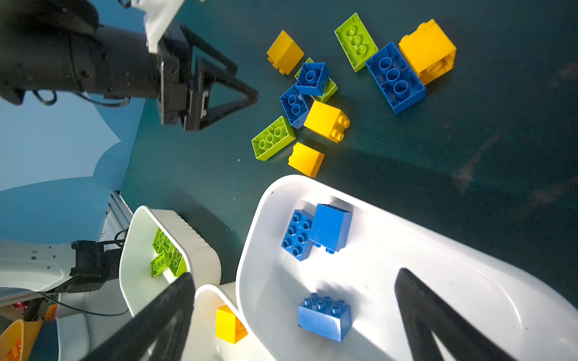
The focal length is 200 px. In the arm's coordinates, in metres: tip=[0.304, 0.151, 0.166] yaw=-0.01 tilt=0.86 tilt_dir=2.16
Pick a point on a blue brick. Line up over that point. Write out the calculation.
Blue brick: pixel (400, 84)
Spot straight below the gripper: (366, 242)
Error right in the image ≈ 0.051 m
Error up in the image ≈ 0.150 m
Image right, in the arm's axes = (cos(yaw), sin(yaw)) = (cos(-0.01), sin(-0.01)) = (1.000, -0.010)
Image up, in the arm's axes = (-sin(yaw), cos(yaw)) = (0.010, 1.000)
Move = error right × image right + error up × image up = 0.051 × (1.000, -0.010) + 0.150 × (0.010, 1.000) = (0.052, 0.149) m
Target = tip + move = (0.304, 0.151) + (0.052, 0.149) = (0.356, 0.300) m
Length of the move = √(0.052² + 0.149²) = 0.158 m
Lined up to begin with (within 0.02 m)? 0.158 ≥ 0.02, so no
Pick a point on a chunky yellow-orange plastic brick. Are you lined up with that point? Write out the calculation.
Chunky yellow-orange plastic brick: pixel (286, 54)
Spot straight below the gripper: (366, 242)
Error right in the image ≈ -0.088 m
Error up in the image ≈ 0.244 m
Image right, in the arm's axes = (cos(yaw), sin(yaw)) = (cos(-0.01), sin(-0.01)) = (1.000, -0.010)
Image up, in the arm's axes = (-sin(yaw), cos(yaw)) = (0.010, 1.000)
Move = error right × image right + error up × image up = -0.088 × (1.000, -0.010) + 0.244 × (0.010, 1.000) = (-0.086, 0.245) m
Target = tip + move = (0.304, 0.151) + (-0.086, 0.245) = (0.218, 0.396) m
Length of the move = √((-0.086)² + 0.245²) = 0.260 m
Lined up (within 0.02 m)? 0.260 ≥ 0.02, so no
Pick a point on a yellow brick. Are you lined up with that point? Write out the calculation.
Yellow brick: pixel (428, 49)
Spot straight below the gripper: (366, 242)
Error right in the image ≈ 0.076 m
Error up in the image ≈ 0.168 m
Image right, in the arm's axes = (cos(yaw), sin(yaw)) = (cos(-0.01), sin(-0.01)) = (1.000, -0.010)
Image up, in the arm's axes = (-sin(yaw), cos(yaw)) = (0.010, 1.000)
Move = error right × image right + error up × image up = 0.076 × (1.000, -0.010) + 0.168 × (0.010, 1.000) = (0.078, 0.167) m
Target = tip + move = (0.304, 0.151) + (0.078, 0.167) = (0.382, 0.318) m
Length of the move = √(0.078² + 0.167²) = 0.184 m
Lined up (within 0.02 m)? 0.184 ≥ 0.02, so no
